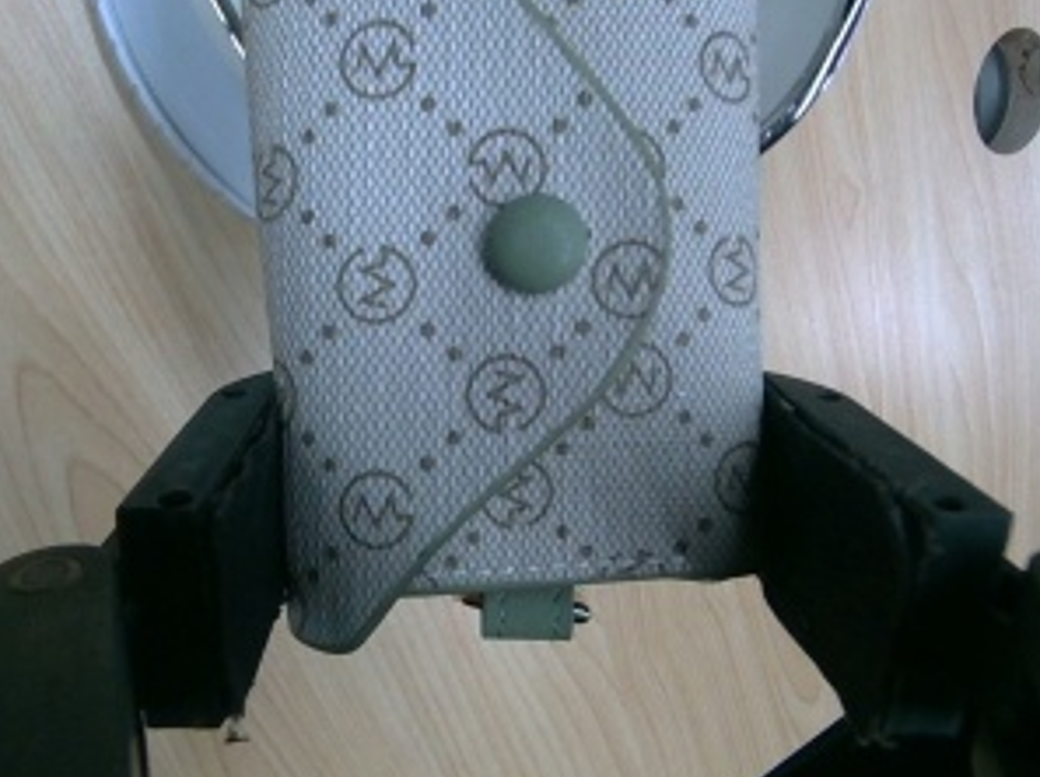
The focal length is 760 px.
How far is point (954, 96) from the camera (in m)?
0.299
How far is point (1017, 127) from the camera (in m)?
0.322
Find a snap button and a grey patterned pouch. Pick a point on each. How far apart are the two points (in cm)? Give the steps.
Snap button: at (537, 239), depth ≈ 7.4 cm
Grey patterned pouch: at (502, 285), depth ≈ 7.6 cm
Offset across the image ≈ 0.5 cm
Depth offset = 7.6 − 7.4 = 0.2 cm
Straight-line distance = √(offset across the image² + depth offset²) = √(0.5² + 0.2²) = 0.5 cm
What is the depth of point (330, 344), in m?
0.077
